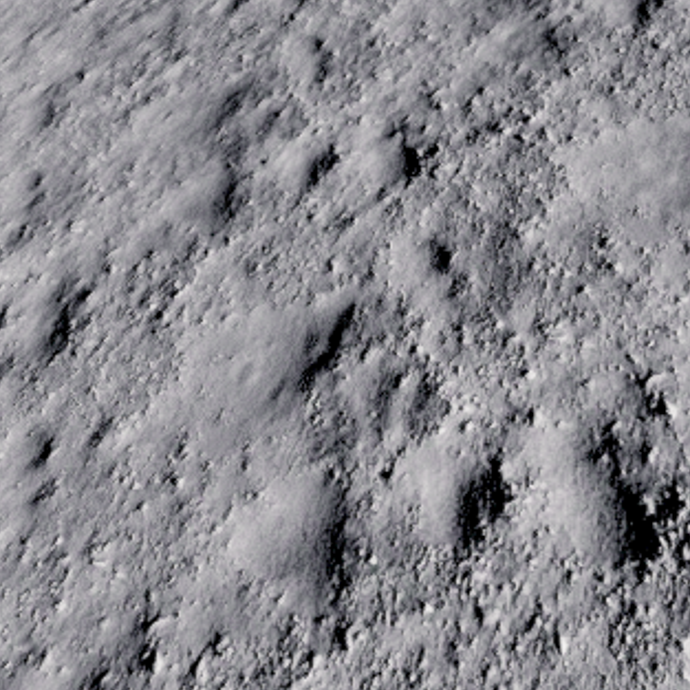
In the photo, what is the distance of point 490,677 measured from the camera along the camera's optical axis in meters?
4.78

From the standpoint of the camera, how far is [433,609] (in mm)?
5086

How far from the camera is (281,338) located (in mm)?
6670

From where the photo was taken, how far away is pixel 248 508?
5.89m

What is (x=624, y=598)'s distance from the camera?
475cm

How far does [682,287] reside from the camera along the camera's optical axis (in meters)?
5.62

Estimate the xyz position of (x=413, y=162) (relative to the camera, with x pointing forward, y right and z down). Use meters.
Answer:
(7.30, 0.74, -1.99)

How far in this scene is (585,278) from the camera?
5.95 m

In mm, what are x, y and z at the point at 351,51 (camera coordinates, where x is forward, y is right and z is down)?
(8597, 96, -3801)

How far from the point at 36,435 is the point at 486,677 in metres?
4.62

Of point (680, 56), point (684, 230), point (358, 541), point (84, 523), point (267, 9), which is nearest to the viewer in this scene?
point (358, 541)

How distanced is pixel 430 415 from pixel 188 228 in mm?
3737

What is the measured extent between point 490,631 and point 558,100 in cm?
511

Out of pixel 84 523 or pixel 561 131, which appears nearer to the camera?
pixel 84 523

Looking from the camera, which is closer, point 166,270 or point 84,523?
point 84,523

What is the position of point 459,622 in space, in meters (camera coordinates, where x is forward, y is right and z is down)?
(4.99, 0.78, 1.79)

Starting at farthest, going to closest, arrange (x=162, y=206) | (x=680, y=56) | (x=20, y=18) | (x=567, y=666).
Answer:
(x=20, y=18)
(x=162, y=206)
(x=680, y=56)
(x=567, y=666)

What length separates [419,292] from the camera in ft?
21.1

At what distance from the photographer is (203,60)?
954cm

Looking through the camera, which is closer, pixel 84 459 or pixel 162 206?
pixel 84 459

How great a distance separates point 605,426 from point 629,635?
1.38 m

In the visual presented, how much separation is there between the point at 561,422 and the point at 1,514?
493 centimetres

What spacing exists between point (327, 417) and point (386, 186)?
262 centimetres
